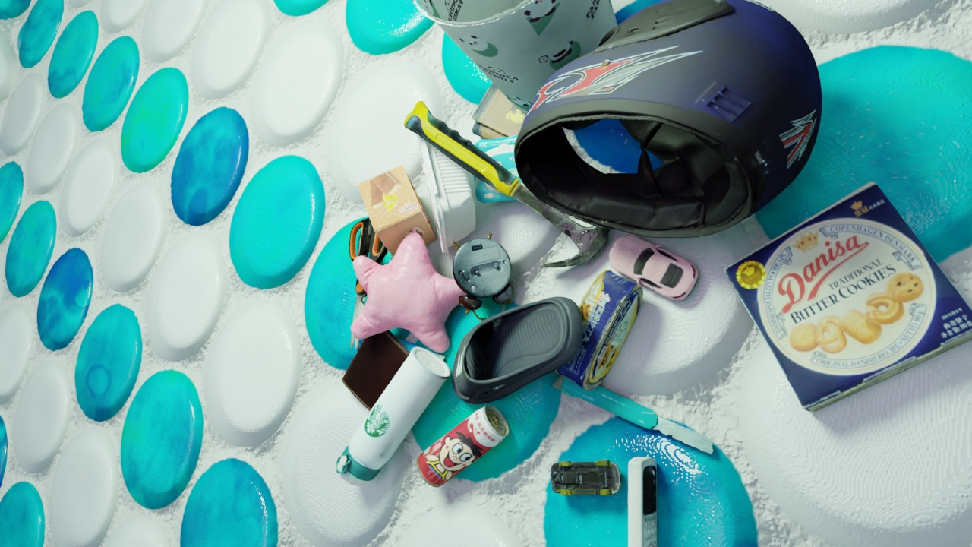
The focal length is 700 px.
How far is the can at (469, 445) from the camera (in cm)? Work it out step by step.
Endpoints: (422, 476), (503, 415)
True size ≈ 14.0 cm
Size in pixels = sqrt((503 - 422)^2 + (476 - 415)^2) = 101 px
Depth = focal length * true size / size in pixels = 700 * 14.0 / 101 = 97.0 cm
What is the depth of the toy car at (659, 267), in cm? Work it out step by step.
Endpoints: (611, 246), (693, 287)
True size ≈ 11.5 cm
Size in pixels = sqrt((693 - 611)^2 + (287 - 246)^2) = 92 px
Depth = focal length * true size / size in pixels = 700 * 11.5 / 92 = 87.5 cm
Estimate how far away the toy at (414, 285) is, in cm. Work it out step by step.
Endpoints: (416, 231), (416, 338)
True size ≈ 15.9 cm
Size in pixels = 338 - 231 = 107 px
Depth = focal length * true size / size in pixels = 700 * 15.9 / 107 = 104.0 cm
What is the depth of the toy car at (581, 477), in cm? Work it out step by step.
Endpoints: (551, 477), (620, 477)
True size ≈ 8.6 cm
Size in pixels = 620 - 551 = 69 px
Depth = focal length * true size / size in pixels = 700 * 8.6 / 69 = 87.2 cm
